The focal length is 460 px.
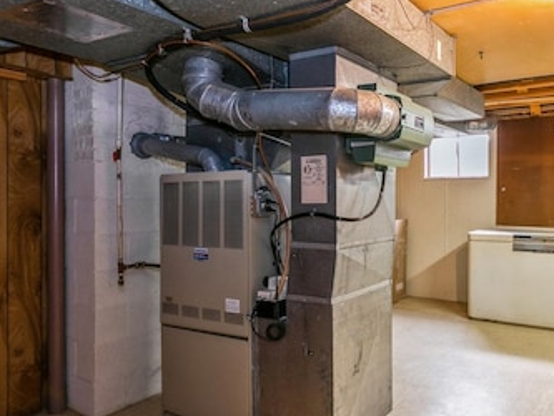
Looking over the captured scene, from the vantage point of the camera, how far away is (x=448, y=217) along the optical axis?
5564 mm

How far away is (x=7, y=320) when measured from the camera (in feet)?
9.81

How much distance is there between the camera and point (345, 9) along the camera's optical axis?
1.79m

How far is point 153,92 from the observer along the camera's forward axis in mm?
3182

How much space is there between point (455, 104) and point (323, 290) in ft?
6.70

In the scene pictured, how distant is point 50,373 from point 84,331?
1.12ft

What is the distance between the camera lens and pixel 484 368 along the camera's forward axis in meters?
3.40

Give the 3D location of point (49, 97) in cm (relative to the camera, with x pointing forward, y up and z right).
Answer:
(307, 68, -136)

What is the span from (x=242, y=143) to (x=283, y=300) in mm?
1015

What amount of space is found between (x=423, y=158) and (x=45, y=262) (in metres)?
4.36

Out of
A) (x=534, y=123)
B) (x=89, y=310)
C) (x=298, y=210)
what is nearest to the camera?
(x=298, y=210)

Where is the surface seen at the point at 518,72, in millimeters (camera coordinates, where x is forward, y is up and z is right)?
(3234, 1022, 1820)

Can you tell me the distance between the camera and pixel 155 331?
3.25 m

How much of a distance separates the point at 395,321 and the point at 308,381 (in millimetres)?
2699

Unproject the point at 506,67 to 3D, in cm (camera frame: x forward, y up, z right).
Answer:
(313, 102, 167)

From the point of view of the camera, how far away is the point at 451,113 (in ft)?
12.6

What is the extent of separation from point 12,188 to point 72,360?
3.62 feet

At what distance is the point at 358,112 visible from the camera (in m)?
1.98

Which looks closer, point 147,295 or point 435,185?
point 147,295

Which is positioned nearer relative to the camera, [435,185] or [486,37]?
[486,37]

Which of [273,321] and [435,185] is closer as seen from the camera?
[273,321]

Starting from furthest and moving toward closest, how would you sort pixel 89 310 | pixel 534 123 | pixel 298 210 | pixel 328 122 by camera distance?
pixel 534 123 → pixel 89 310 → pixel 298 210 → pixel 328 122

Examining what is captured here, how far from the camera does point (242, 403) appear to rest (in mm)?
2504
